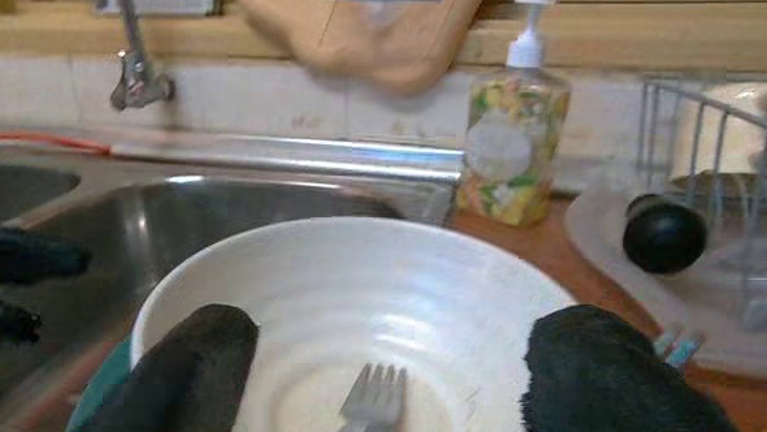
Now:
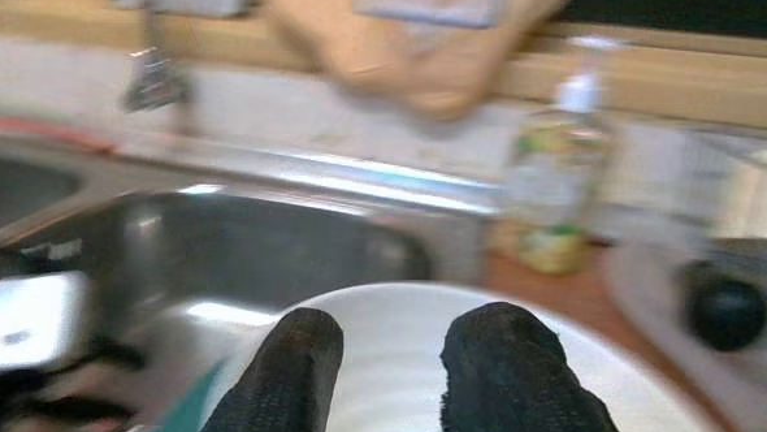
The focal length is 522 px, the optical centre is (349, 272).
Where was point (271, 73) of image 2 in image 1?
[247, 64]
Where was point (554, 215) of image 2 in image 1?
[514, 168]
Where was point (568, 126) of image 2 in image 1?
[518, 81]
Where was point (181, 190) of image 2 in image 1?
[169, 180]
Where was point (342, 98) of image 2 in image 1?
[315, 81]
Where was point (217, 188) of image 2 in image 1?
[204, 175]
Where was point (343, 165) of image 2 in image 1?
[322, 145]
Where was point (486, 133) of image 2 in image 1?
[453, 101]
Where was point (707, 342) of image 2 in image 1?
[646, 268]
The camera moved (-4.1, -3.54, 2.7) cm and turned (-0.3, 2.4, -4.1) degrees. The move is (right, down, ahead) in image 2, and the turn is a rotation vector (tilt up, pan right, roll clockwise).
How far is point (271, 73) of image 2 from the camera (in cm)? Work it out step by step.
In image 1: (247, 64)
Lens distortion: small
Without the rotation = (247, 64) rotated by (0.3, -2.4, 4.1) degrees = (239, 51)
Shift in x = 239 - 271 = -32 px
Pixels from centre = 239 - 349 = -110 px
Depth = (focal length × move right - pixels from centre × move ahead) / shift = (522 × (-4.1) - (-110) × 2.7) / (-32) = (-2140.2 - (-297)) / (-32) = -1843.2 / (-32) = 57.6 cm
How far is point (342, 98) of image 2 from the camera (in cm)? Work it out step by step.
In image 1: (315, 81)
Lens distortion: small
Without the rotation = (315, 81) rotated by (0.3, -2.4, 4.1) degrees = (307, 75)
Shift in x = 307 - 342 = -35 px
Pixels from centre = 307 - 349 = -42 px
Depth = (focal length × move right - pixels from centre × move ahead) / shift = (522 × (-4.1) - (-42) × 2.7) / (-35) = (-2140.2 - (-113.4)) / (-35) = -2026.8 / (-35) = 57.9 cm
